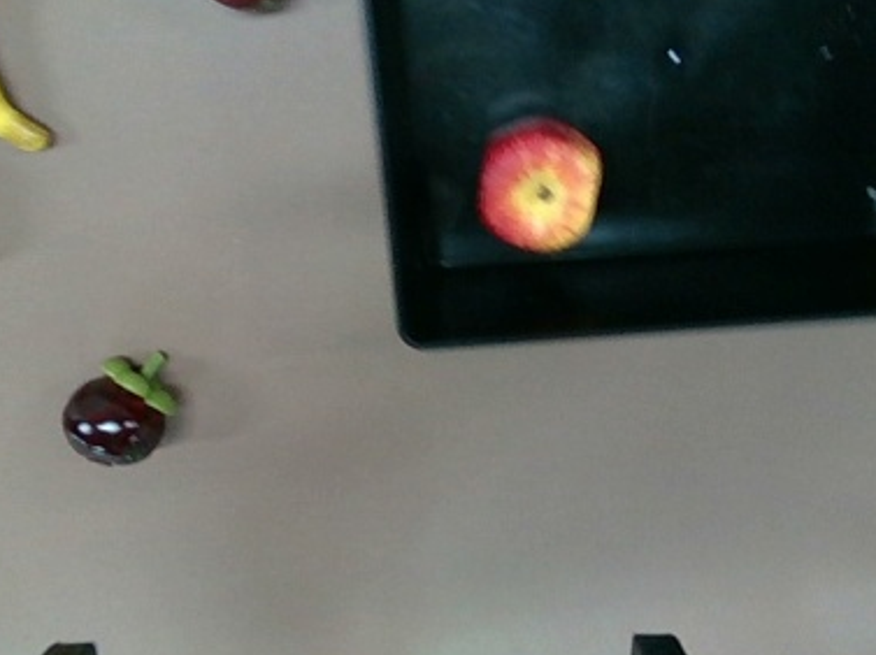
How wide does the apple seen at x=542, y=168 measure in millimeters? ~62 mm.
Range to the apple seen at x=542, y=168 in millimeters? ~461 mm.
